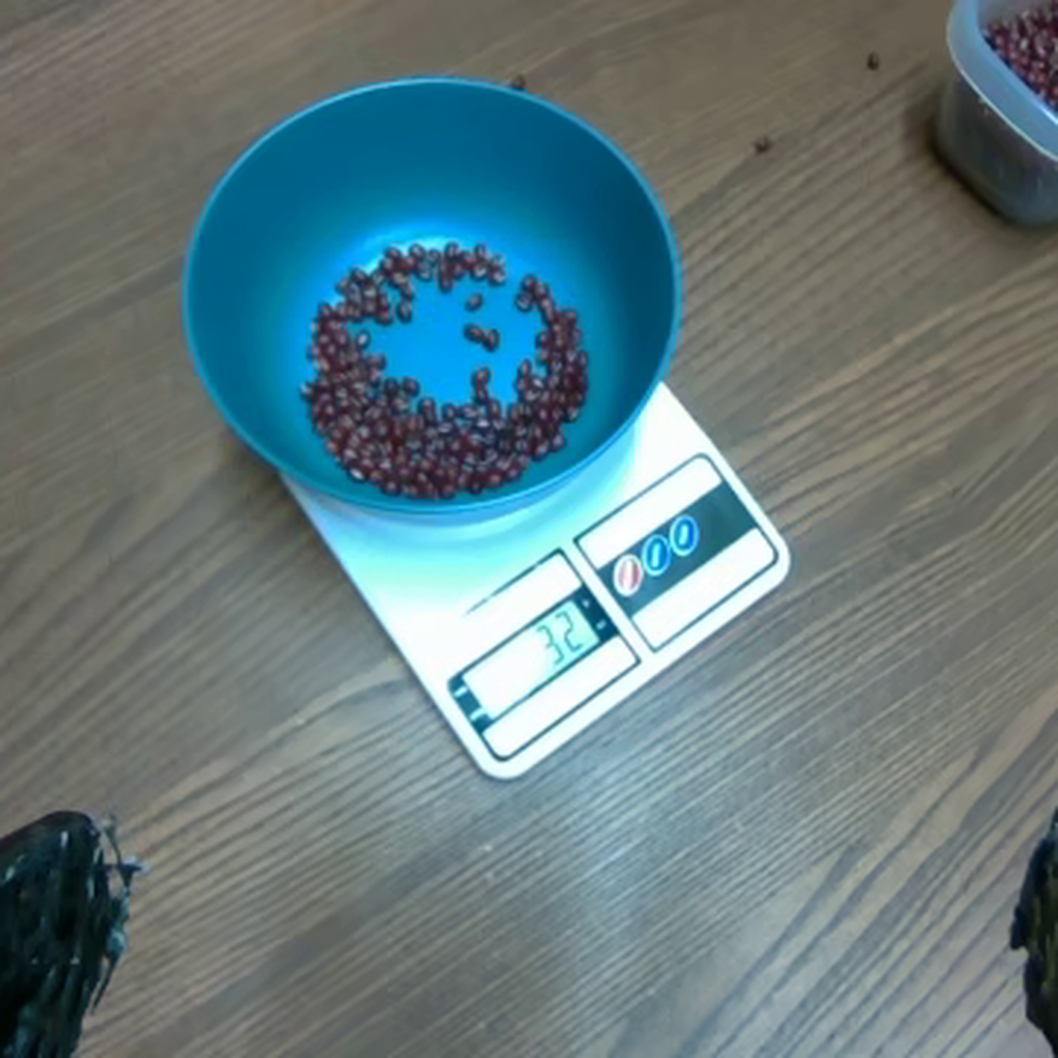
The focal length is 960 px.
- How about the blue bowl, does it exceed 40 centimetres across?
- no
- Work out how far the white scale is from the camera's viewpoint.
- Roughly 37.5 centimetres from the viewpoint.
